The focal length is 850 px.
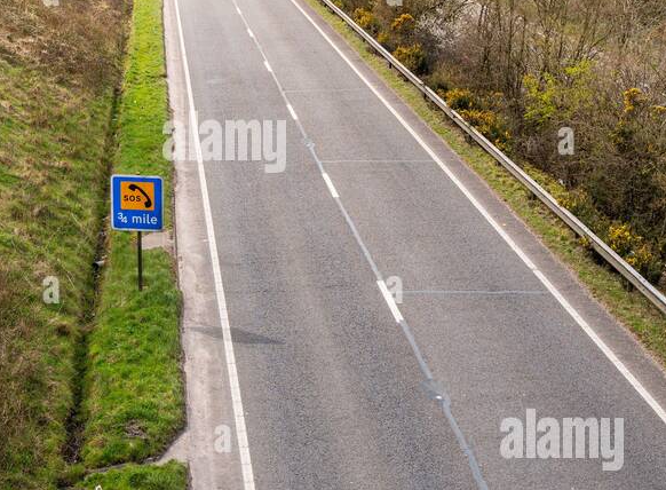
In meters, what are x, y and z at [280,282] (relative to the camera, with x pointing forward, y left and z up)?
(17.51, 1.09, -0.75)

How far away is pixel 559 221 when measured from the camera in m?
21.0

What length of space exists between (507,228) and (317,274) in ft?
17.3

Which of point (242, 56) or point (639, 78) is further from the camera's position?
point (242, 56)

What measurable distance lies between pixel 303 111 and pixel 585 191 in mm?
9453

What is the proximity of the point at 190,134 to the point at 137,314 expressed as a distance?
34.8 ft

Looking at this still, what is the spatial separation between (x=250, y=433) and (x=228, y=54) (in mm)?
23660

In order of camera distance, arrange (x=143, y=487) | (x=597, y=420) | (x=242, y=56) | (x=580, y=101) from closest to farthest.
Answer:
1. (x=143, y=487)
2. (x=597, y=420)
3. (x=580, y=101)
4. (x=242, y=56)

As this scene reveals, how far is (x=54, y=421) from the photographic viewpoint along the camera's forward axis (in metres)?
12.9

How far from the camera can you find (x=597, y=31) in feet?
95.0

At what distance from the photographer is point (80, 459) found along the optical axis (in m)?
12.3

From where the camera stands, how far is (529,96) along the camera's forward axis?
26837 mm

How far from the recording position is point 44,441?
12.4m

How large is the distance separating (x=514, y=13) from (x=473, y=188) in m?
8.38

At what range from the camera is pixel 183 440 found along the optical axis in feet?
41.9

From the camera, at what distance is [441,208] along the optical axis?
845 inches

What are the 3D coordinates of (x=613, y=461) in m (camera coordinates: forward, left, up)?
(13.02, -3.95, -3.07)

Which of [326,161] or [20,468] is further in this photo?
[326,161]

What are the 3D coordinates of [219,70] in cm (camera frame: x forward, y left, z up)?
(3166, 431, 660)

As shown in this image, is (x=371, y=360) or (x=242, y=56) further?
(x=242, y=56)

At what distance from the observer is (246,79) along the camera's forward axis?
30.8 meters

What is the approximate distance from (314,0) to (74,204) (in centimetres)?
2845

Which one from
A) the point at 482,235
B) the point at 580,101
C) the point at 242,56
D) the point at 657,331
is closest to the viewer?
the point at 657,331
